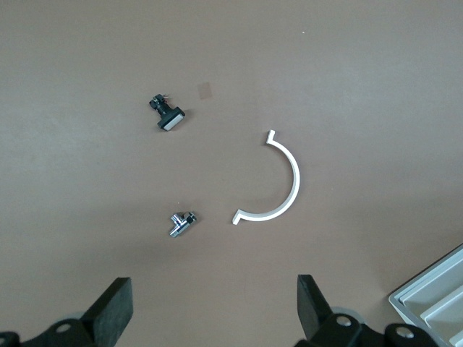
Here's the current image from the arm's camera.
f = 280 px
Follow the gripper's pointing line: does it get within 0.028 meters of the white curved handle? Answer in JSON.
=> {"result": false}
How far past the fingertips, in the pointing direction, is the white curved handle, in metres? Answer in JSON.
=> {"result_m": 0.378}
